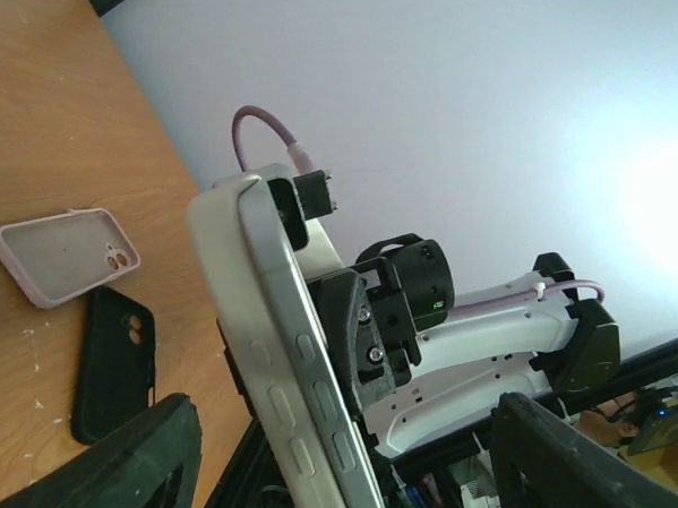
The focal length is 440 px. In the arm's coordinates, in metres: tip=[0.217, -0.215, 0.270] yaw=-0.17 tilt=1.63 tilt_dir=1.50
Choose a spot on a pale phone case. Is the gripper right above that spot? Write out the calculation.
Pale phone case: pixel (62, 256)
Where the gripper would land: (301, 441)
Gap right in the image ≈ -0.077 m
Gap up in the image ≈ 0.301 m
Image right, in the arm's axes = (cos(yaw), sin(yaw)) = (cos(-0.17), sin(-0.17)) = (0.986, -0.169)
Image up, in the arm's axes = (-sin(yaw), cos(yaw)) = (0.169, 0.986)
Move = gap right × image right + gap up × image up = -0.077 × (0.986, -0.169) + 0.301 × (0.169, 0.986) = (-0.025, 0.310) m
New position = tip + move = (0.217, -0.215) + (-0.025, 0.310) = (0.192, 0.095) m
Distance to move = √((-0.025)² + 0.310²) = 0.311 m
Lined up (within 0.02 m)? 0.311 ≥ 0.02, so no
